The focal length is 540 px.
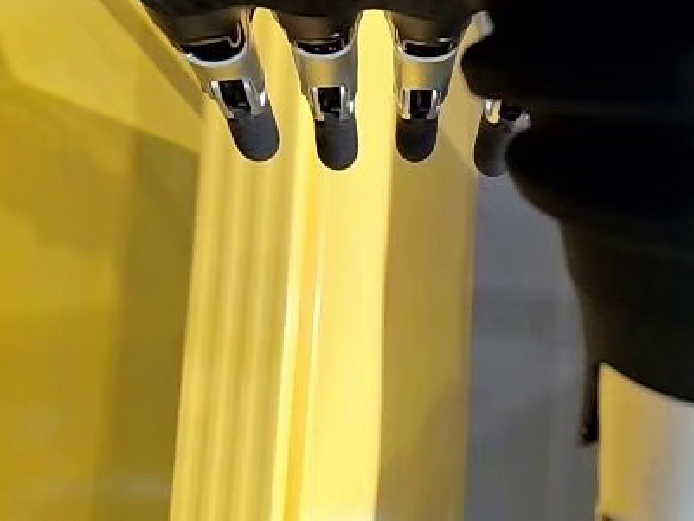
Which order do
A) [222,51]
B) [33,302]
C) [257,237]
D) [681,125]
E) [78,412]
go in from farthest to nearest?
[78,412] > [33,302] > [257,237] > [222,51] > [681,125]

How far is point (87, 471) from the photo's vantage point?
0.491 m

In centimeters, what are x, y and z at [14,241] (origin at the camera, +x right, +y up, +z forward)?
(-25.2, 1.4, 42.3)

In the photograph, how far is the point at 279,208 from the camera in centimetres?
15.2

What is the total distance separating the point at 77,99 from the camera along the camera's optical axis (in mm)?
475

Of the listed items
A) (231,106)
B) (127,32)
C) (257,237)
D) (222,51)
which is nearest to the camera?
(222,51)

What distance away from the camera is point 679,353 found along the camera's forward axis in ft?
0.194

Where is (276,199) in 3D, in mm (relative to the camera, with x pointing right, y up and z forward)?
(-20, 17, 153)

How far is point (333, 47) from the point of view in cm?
12.1

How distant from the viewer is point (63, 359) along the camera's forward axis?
1.527ft

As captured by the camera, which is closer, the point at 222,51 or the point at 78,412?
the point at 222,51

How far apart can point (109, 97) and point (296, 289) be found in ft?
1.443

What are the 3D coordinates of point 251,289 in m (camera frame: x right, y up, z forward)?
(-0.026, -0.008, 0.152)

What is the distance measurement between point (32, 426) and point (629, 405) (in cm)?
48.1

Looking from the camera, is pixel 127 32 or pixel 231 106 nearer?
pixel 231 106

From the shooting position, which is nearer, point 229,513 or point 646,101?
point 646,101

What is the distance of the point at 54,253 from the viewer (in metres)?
0.455

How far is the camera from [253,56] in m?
0.119

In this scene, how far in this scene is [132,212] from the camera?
0.537 meters

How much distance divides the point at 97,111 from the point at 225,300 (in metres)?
0.417

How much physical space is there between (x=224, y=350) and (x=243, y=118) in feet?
0.208

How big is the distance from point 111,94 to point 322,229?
1.423ft

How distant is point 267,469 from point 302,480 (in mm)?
11
